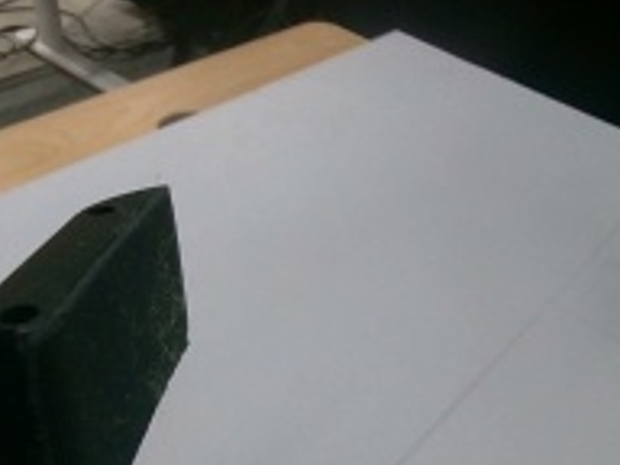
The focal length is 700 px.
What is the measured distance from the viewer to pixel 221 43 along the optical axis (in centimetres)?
216.9

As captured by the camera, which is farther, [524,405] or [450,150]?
[450,150]

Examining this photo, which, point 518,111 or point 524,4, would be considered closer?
point 518,111

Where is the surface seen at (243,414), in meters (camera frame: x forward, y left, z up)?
(0.329, 0.030, -0.086)

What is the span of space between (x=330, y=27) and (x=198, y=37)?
1.535 meters

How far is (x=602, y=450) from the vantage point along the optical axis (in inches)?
12.62

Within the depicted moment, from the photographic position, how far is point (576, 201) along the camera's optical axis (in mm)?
496

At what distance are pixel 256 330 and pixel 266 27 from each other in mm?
1435

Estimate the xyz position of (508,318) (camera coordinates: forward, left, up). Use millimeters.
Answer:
(393, -115, -49)

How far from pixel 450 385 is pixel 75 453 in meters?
0.294

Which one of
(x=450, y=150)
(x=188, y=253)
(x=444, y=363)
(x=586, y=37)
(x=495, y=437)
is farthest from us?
(x=586, y=37)

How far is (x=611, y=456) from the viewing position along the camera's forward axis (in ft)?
1.044

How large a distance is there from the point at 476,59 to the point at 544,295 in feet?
3.950

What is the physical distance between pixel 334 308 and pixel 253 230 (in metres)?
0.082

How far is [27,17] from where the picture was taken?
2.321m

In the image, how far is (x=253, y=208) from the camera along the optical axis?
0.458m

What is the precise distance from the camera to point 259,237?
1.426 ft

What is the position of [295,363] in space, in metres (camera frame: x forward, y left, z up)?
(0.356, 0.007, -0.067)

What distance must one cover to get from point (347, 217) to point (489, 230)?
95 mm

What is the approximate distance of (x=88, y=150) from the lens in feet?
1.795

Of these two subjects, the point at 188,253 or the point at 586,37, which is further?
the point at 586,37

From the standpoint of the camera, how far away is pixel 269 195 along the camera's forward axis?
1.542ft

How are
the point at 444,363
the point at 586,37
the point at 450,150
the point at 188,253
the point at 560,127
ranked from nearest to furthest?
the point at 444,363 → the point at 188,253 → the point at 450,150 → the point at 560,127 → the point at 586,37
